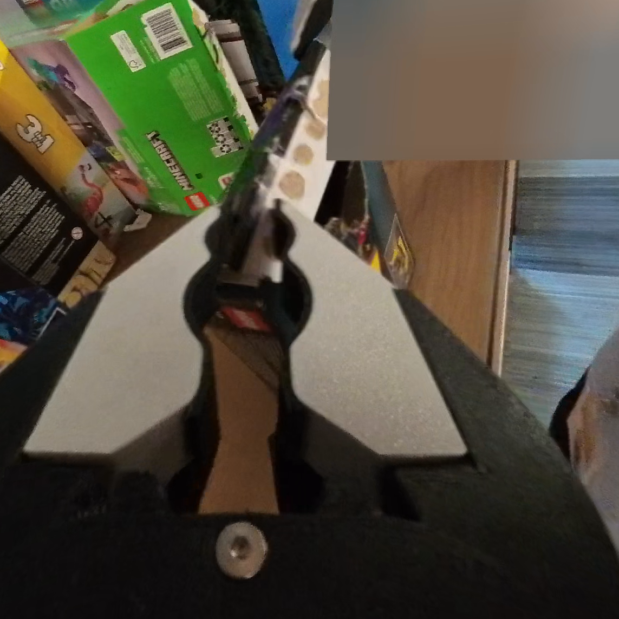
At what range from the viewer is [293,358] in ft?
0.268

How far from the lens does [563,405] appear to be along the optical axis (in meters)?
0.476

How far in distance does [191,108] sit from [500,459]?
0.328 meters

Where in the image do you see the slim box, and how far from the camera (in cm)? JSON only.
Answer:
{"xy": [260, 176], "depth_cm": 13.9}

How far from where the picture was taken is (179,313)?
87mm

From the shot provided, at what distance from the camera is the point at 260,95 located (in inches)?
14.49

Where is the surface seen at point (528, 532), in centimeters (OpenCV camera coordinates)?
(2.7, 2.7, 6.4)

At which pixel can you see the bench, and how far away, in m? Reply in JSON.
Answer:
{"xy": [446, 249], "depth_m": 0.316}

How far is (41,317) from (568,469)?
343 mm

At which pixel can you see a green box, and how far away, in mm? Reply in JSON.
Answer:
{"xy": [168, 97], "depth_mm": 307}

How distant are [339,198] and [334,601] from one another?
0.144 meters

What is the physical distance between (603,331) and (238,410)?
1.468 metres

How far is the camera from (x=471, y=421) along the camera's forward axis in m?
0.075

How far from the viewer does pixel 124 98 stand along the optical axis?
30.2cm

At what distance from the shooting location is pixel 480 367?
0.276 ft

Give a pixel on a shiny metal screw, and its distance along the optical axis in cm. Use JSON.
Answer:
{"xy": [240, 558], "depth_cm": 5.8}

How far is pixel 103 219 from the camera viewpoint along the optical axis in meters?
0.401

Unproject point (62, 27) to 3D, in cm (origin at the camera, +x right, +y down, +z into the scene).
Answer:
(-18.1, -20.5, 27.2)
